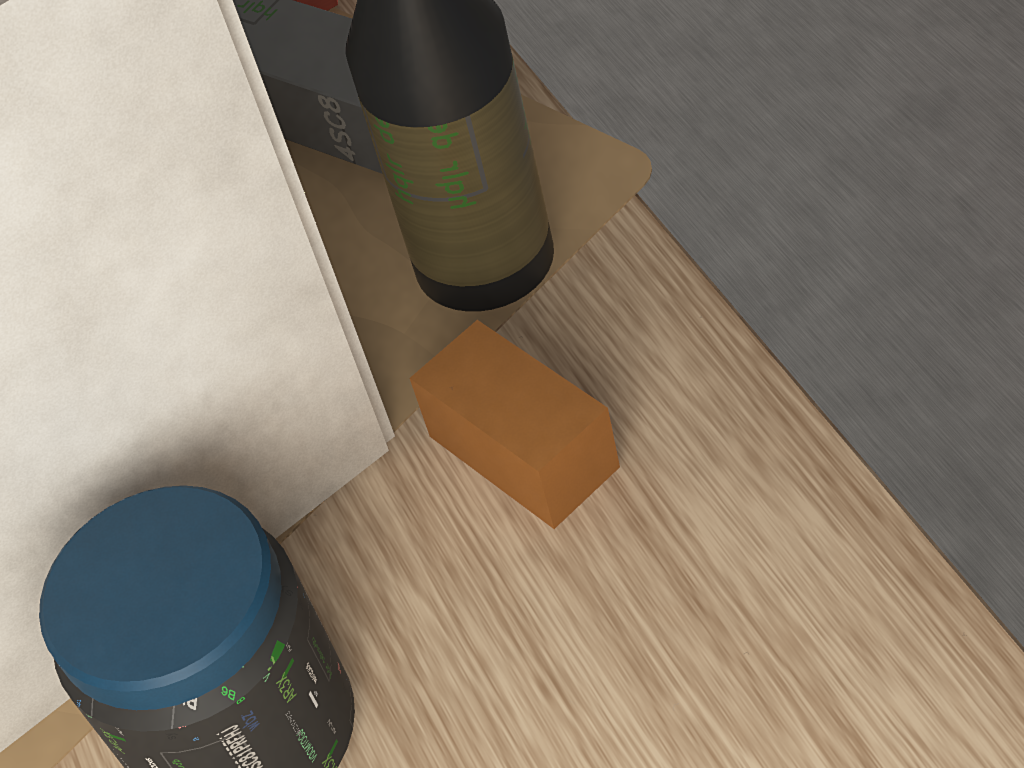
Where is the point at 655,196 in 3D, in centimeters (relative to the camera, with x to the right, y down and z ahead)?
(13.0, -17.0, 153.8)

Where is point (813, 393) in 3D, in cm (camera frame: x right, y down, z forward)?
(24.4, 0.8, 137.0)

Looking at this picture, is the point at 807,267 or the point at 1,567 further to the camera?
the point at 807,267

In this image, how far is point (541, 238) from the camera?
0.652 metres

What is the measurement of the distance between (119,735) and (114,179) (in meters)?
0.159

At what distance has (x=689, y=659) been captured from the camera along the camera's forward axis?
55.1 centimetres

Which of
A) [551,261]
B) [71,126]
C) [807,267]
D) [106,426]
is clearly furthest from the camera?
[807,267]

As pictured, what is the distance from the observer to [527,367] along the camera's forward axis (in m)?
0.593

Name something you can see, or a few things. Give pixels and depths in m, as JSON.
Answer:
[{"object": "jar", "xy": [194, 638], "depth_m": 0.472}]

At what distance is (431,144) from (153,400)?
13.6 centimetres

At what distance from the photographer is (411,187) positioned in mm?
612

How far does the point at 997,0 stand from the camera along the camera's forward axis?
5.325ft

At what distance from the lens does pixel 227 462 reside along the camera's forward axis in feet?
1.865

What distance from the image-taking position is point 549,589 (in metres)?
0.576

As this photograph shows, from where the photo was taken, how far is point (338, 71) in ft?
2.305

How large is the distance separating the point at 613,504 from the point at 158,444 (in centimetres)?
15.9

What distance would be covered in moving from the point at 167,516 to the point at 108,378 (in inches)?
1.85

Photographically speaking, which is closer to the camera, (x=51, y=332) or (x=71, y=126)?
(x=71, y=126)
